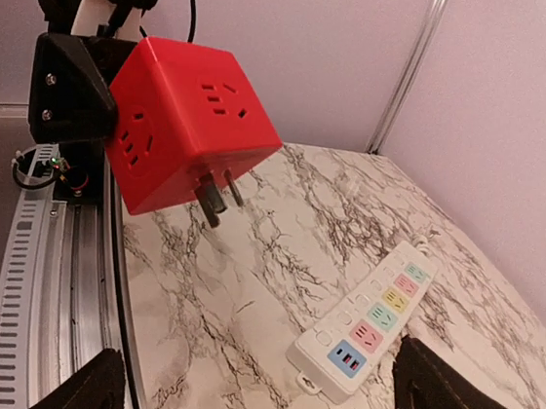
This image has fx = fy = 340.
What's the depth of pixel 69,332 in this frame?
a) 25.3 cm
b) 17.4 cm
a)
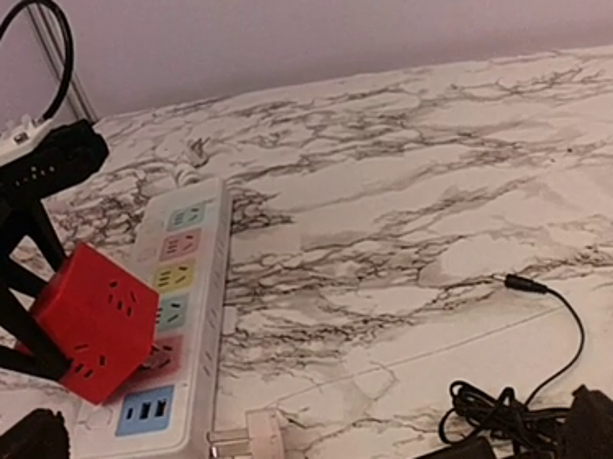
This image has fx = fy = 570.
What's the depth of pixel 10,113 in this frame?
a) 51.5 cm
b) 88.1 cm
b)
